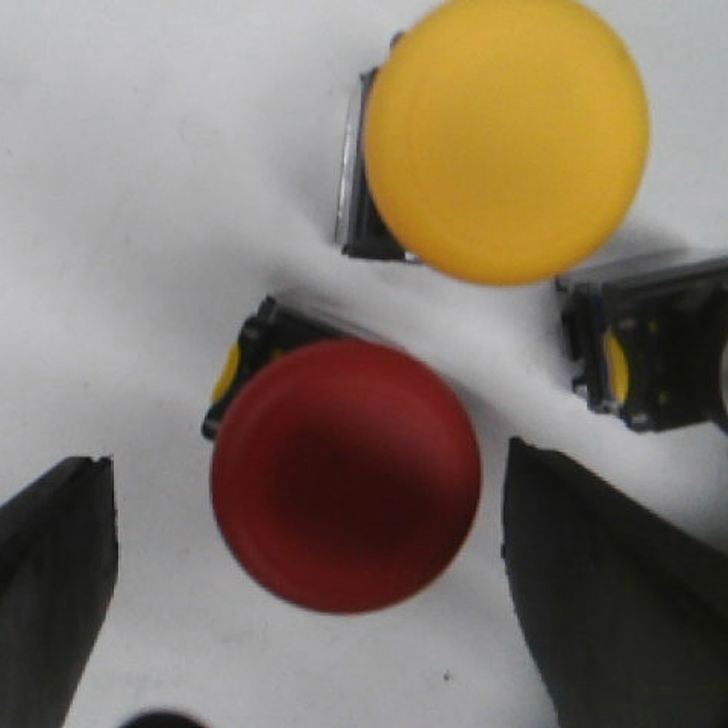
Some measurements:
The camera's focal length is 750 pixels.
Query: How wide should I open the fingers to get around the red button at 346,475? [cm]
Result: roughly 3.8 centimeters
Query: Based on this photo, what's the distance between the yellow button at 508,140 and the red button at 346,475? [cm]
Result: roughly 5.0 centimeters
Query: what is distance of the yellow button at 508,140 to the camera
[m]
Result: roughly 0.099 meters
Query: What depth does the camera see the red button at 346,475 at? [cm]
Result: roughly 10.3 centimeters
